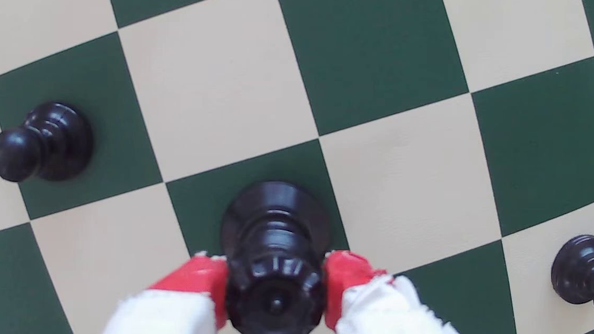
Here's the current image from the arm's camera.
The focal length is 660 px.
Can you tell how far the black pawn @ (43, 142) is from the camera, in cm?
The depth is 13 centimetres.
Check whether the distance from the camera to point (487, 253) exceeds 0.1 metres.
Yes
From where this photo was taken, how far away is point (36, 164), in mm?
It's roughly 123 millimetres from the lens.
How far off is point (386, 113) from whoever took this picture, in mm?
Its depth is about 147 millimetres.
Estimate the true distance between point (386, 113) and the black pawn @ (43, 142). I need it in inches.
It comes to 3 inches.
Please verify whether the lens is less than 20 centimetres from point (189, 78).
Yes
